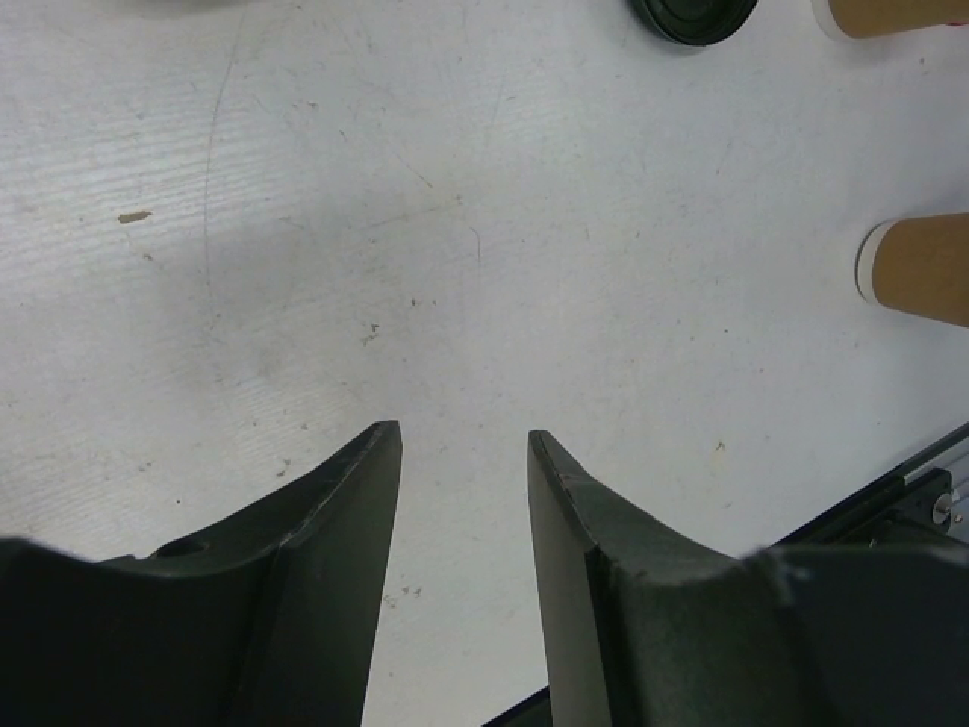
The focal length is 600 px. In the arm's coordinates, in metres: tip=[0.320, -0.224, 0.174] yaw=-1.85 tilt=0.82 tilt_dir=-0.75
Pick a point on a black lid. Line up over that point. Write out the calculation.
Black lid: pixel (694, 26)
Going straight down, the gripper lands at: (333, 353)
Error right in the image ≈ 0.201 m
Error up in the image ≈ 0.174 m
Image right, in the arm's axes = (cos(yaw), sin(yaw)) = (cos(-1.85), sin(-1.85)) = (-0.276, -0.961)
Image up, in the arm's axes = (-sin(yaw), cos(yaw)) = (0.961, -0.276)
Move = error right × image right + error up × image up = 0.201 × (-0.276, -0.961) + 0.174 × (0.961, -0.276) = (0.112, -0.241) m
New position = tip + move = (0.320, -0.224) + (0.112, -0.241) = (0.432, -0.465) m
Distance to move = √(0.112² + (-0.241)²) = 0.266 m
Lined up already (within 0.02 m)? 0.266 ≥ 0.02, so no
